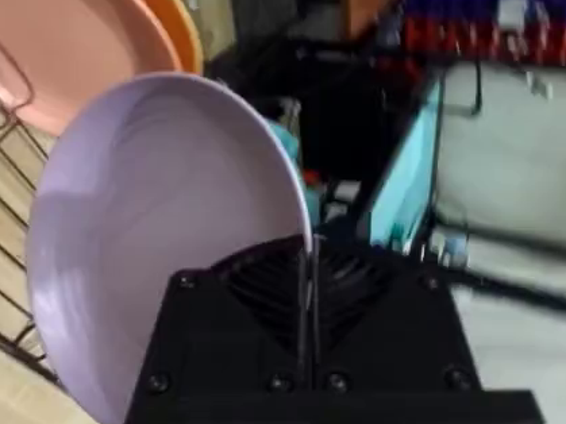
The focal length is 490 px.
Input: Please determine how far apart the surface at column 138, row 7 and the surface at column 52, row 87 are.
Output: About 12.6 cm.
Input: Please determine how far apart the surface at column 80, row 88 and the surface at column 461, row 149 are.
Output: About 255.3 cm.
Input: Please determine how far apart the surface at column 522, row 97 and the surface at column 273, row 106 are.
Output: About 120.3 cm.
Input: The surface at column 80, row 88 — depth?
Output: About 39.3 cm.
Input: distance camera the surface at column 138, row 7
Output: About 31.2 cm.
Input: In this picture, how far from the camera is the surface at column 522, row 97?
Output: About 233.9 cm.
